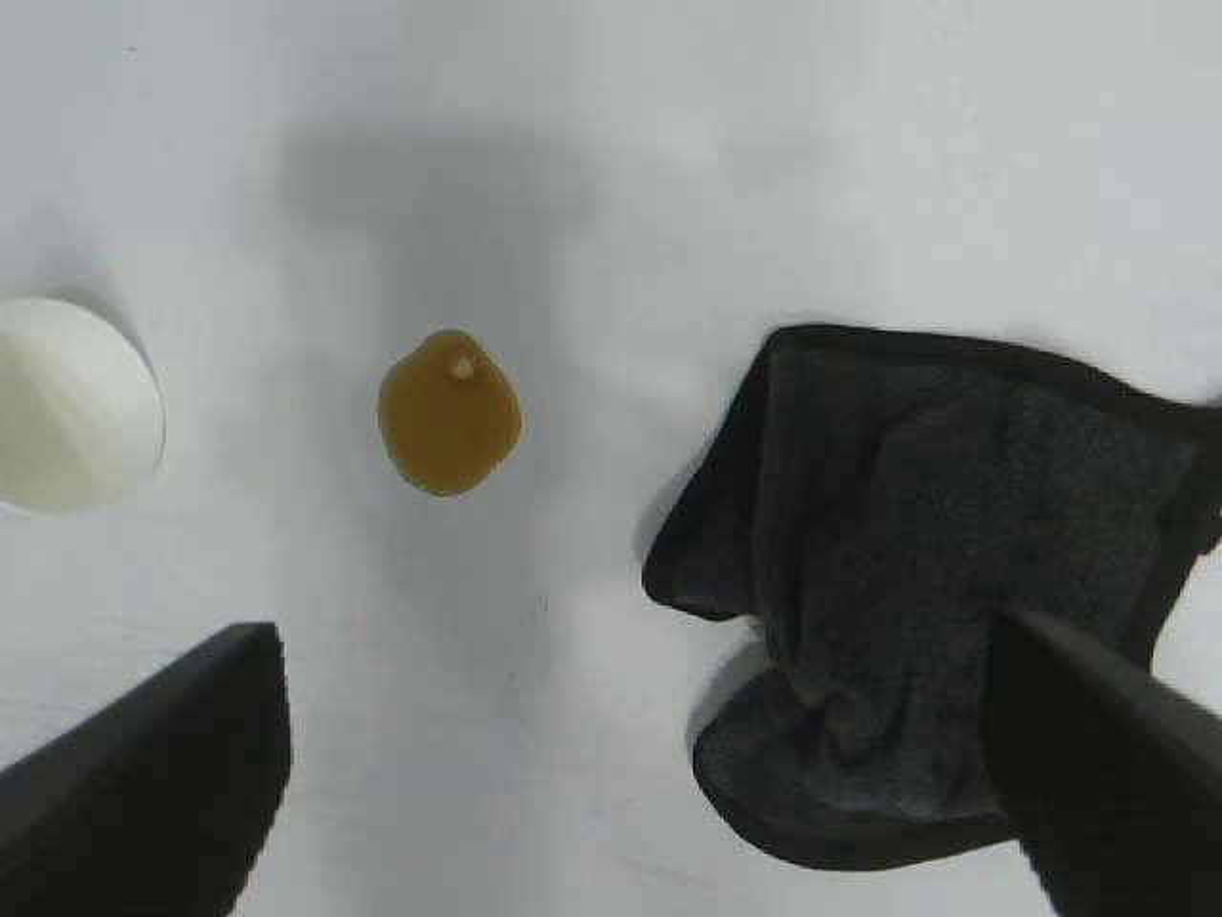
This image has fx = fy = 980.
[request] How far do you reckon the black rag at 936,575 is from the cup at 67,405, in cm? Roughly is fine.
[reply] 27 centimeters
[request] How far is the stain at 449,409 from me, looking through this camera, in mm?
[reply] 275 millimeters
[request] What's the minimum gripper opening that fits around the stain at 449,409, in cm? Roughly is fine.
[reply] 4 centimeters
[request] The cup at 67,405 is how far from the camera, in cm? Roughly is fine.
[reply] 32 centimeters
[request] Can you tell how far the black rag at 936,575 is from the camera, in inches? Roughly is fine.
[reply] 8 inches
